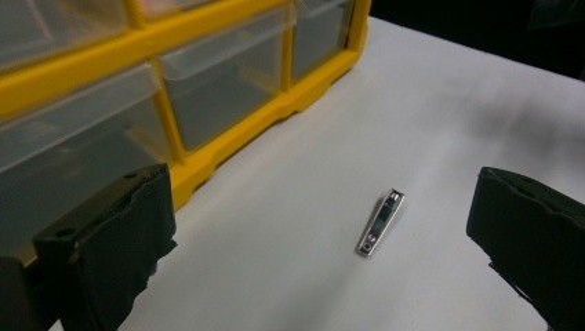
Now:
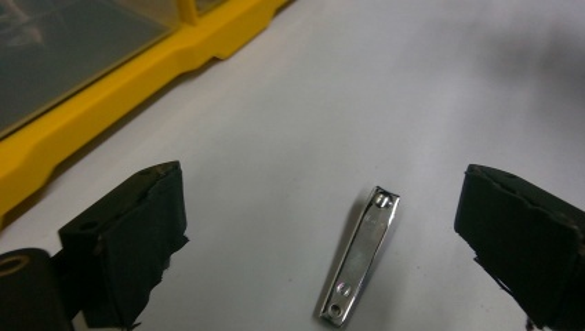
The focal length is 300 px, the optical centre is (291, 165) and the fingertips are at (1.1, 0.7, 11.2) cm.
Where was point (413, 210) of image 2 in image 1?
[413, 205]
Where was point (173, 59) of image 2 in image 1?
[275, 112]
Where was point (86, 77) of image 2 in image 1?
[232, 121]
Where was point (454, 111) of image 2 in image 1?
[447, 153]
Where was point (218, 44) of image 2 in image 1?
[298, 103]
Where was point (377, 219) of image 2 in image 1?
[391, 206]
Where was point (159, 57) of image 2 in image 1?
[268, 110]
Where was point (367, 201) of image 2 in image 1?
[386, 197]
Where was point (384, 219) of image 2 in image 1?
[395, 206]
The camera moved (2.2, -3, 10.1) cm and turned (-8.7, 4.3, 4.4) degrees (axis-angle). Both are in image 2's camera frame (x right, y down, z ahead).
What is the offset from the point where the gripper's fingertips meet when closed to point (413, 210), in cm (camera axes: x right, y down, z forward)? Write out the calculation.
Same point in image 1: (413, 205)
Lens distortion: small
With the camera's turn undone = (413, 205) rotated by (8.7, -4.3, -4.4) degrees = (388, 150)
Shift in y = 150 − 210 = -60 px
Pixels from centre = 150 − 165 = -15 px
Depth = (focal length × move down − pixels from centre × move ahead) ÷ shift = (300 × (-3) − (-15) × 10.1) ÷ (-60) = (-900 − (-151.5)) ÷ (-60) = -748.5 ÷ (-60) = 12.5 cm
Right of the camera = (x − centre x) × depth ÷ focal length = (413 − 291) × 12.5 ÷ 300 = 5.1 cm
Down from the camera = (y − centre y) × depth ÷ focal length = (210 − 165) × 12.5 ÷ 300 = 1.9 cm
From the fingertips = (right, down, depth) − fingertips = (5.1, 1.9, 12.5) − (1.1, 0.7, 11.2) = (4.0, 1.2, 1.3) cm
Would the fingertips close on that exact spot? maybe
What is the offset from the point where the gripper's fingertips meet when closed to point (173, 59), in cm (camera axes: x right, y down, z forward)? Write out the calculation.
Same point in image 1: (275, 112)
Lens distortion: small
With the camera's turn undone = (275, 112) rotated by (8.7, -4.3, -4.4) degrees = (245, 65)
Shift in x = 245 − 173 = 72 px
Pixels from centre = 245 − 291 = -46 px
Depth = (focal length × move right − pixels from centre × move ahead) ÷ shift = (300 × 2.2 − (-46) × 10.1) ÷ 72 = (660 − (-464.6)) ÷ 72 = 1124.6 ÷ 72 = 15.6 cm
Right of the camera = (x − centre x) × depth ÷ focal length = (173 − 291) × 15.6 ÷ 300 = -6.1 cm
Down from the camera = (y − centre y) × depth ÷ focal length = (59 − 165) × 15.6 ÷ 300 = -5.5 cm
From the fingertips = (right, down, depth) − fingertips = (-6.1, -5.5, 15.6) − (1.1, 0.7, 11.2) = (-7.2, -6.2, 4.4) cm
Would the fingertips close on that exact spot? no
